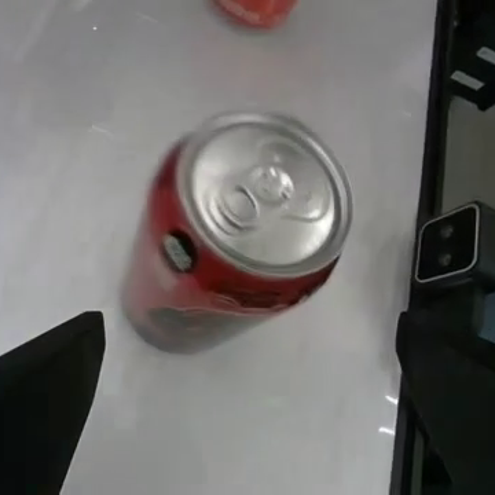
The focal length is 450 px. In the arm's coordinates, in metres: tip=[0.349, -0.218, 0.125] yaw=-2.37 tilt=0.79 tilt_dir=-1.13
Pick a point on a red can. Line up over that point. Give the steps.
Red can: at (246, 220)
Spot straight below the gripper: (149, 382)
Gap right in the picture ~ 0.001 m
Gap up in the picture ~ 0.030 m
Picture right, in the arm's axes = (cos(yaw), sin(yaw)) = (cos(-2.37), sin(-2.37)) = (-0.717, -0.697)
Picture up, in the arm's axes = (-sin(yaw), cos(yaw)) = (0.697, -0.717)
Move = gap right * picture right + gap up * picture up = 0.001 * (-0.717, -0.697) + 0.030 * (0.697, -0.717) = (0.020, -0.022) m
Goal = tip + move = (0.349, -0.218) + (0.020, -0.022) = (0.369, -0.240) m
Length of the move = sqrt(0.020**2 + (-0.022)**2) = 0.030 m
Already lined up (within 0.02 m)? 0.030 >= 0.02, so no
